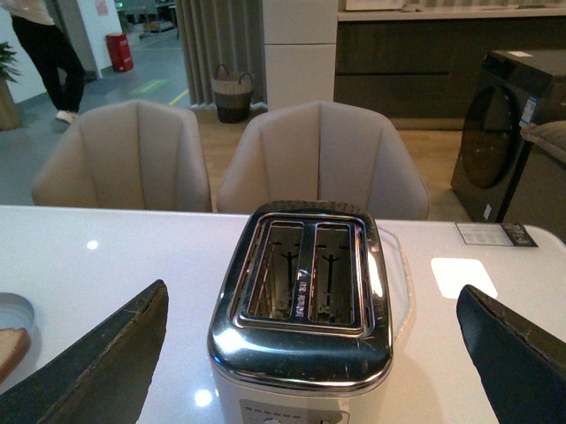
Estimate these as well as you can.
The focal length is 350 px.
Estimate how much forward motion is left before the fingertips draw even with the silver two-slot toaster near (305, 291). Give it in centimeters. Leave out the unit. 16.8
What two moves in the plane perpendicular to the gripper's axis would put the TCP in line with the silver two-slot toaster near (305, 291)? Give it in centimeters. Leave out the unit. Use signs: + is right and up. [1.2, -15.1]
